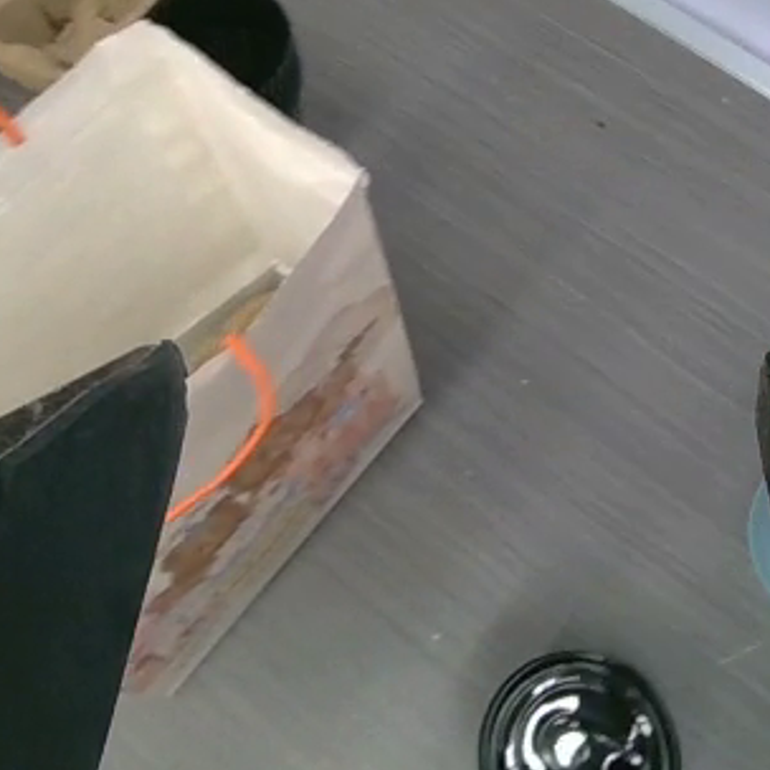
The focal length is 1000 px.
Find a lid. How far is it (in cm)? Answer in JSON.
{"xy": [576, 740], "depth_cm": 44.0}
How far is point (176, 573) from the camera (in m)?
0.425
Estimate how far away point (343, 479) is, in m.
0.546
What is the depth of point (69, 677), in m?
0.110
